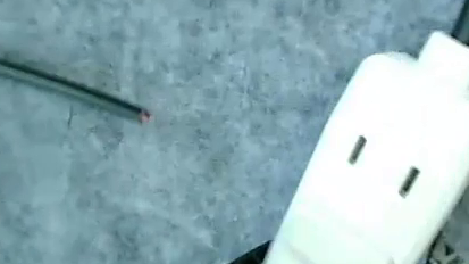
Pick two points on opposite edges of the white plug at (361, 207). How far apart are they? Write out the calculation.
Physical span ≈ 3.0 cm
Opposite edges: (305, 172), (425, 248)
Apparent span = √((425 - 305)² + (248 - 172)²) = 142 px
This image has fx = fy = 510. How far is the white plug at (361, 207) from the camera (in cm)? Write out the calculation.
Distance from the camera = focal length × physical span / apparent span = 510 × 3.0 / 142 = 10.8 cm
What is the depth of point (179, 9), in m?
0.11
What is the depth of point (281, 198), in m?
0.13
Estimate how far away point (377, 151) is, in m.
0.11
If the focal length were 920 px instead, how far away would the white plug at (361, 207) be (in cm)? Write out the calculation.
Distance from the camera = focal length × physical span / apparent span = 920 × 3.0 / 142 = 19.4 cm
